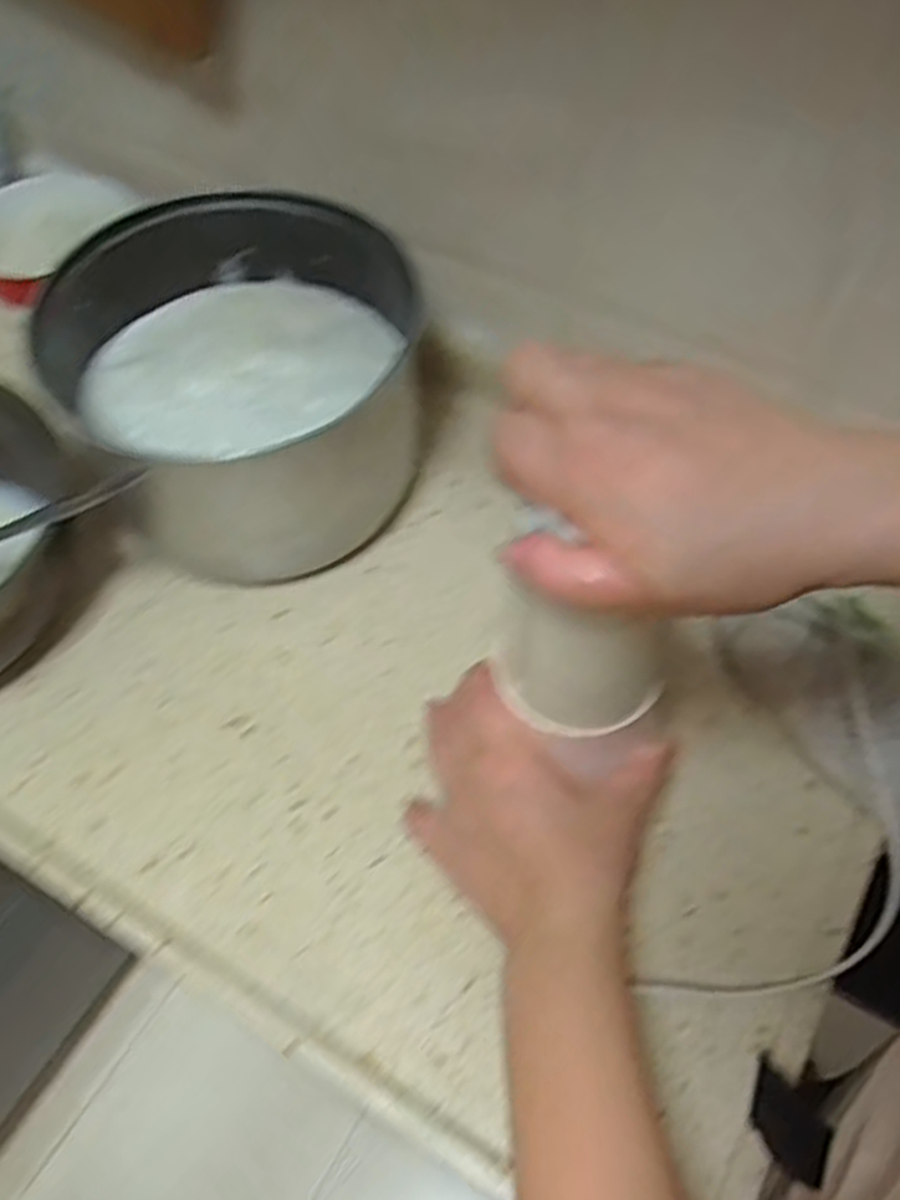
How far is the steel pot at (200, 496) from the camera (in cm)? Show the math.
Edges: (27, 337), (420, 337)
Real size ~ 25.5 cm
Size in the image = 420 - 27 = 393 px
Focal length ~ 910 px
Depth = focal length * real size / size in the image = 910 * 25.5 / 393 = 59.0 cm
